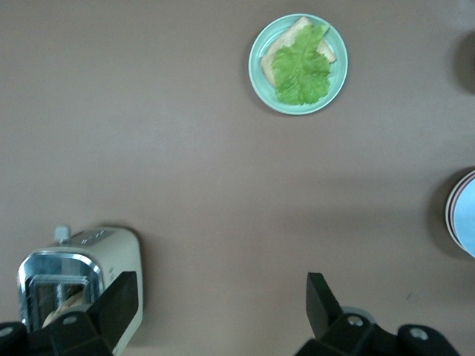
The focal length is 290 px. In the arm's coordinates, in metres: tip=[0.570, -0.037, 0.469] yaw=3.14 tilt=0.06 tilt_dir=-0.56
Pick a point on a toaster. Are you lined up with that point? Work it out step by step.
Toaster: at (74, 274)
Spot straight below the gripper: (246, 197)
Error right in the image ≈ -0.292 m
Error up in the image ≈ -0.109 m
Image right, in the arm's axes = (cos(yaw), sin(yaw)) = (cos(3.14), sin(3.14)) = (-1.000, 0.002)
Image up, in the arm's axes = (-sin(yaw), cos(yaw)) = (-0.002, -1.000)
Move = error right × image right + error up × image up = -0.292 × (-1.000, 0.002) + (-0.109) × (-0.002, -1.000) = (0.292, 0.108) m
Target = tip + move = (0.570, -0.037) + (0.292, 0.108) = (0.862, 0.071) m
Distance to move = √(0.292² + 0.108²) = 0.311 m
Lined up (within 0.02 m)? 0.311 ≥ 0.02, so no
